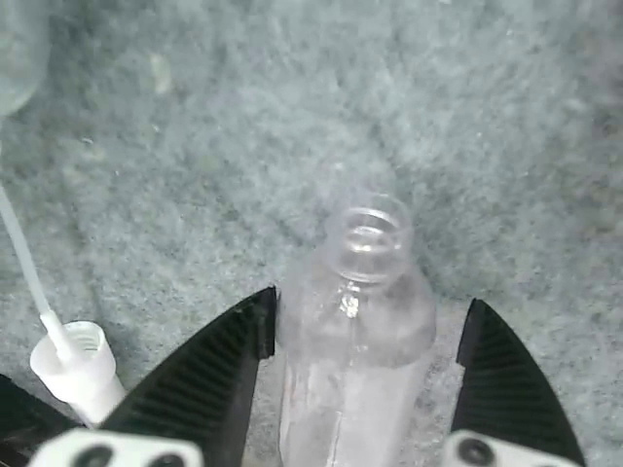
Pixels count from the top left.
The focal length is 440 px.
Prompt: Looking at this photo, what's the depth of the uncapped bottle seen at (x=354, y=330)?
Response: In this image, the depth of the uncapped bottle seen at (x=354, y=330) is roughly 12.1 cm.

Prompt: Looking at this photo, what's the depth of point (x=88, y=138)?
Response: In this image, the depth of point (x=88, y=138) is roughly 12.1 cm.

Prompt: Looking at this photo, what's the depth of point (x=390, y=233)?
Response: In this image, the depth of point (x=390, y=233) is roughly 12.9 cm.

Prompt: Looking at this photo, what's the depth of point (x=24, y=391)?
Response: In this image, the depth of point (x=24, y=391) is roughly 18.5 cm.

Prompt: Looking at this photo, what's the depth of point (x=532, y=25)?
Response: In this image, the depth of point (x=532, y=25) is roughly 10.1 cm.

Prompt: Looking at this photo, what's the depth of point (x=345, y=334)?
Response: In this image, the depth of point (x=345, y=334) is roughly 12.1 cm.

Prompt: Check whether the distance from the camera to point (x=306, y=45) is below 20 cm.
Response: yep

